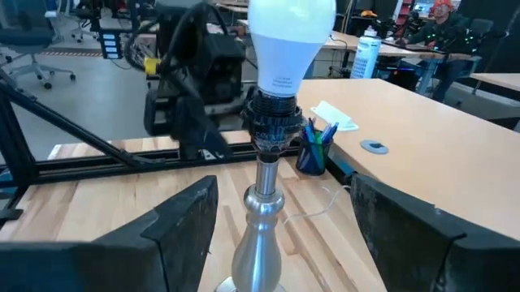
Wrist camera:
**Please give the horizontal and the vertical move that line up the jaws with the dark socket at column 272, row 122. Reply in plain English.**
Centering the claw on the dark socket at column 272, row 122 means moving it 0.0 cm to the left and 0.3 cm up.

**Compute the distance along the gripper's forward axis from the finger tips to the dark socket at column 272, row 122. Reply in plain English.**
Along the tool axis, the dark socket at column 272, row 122 sits beyond the tool tip by 9.0 cm.

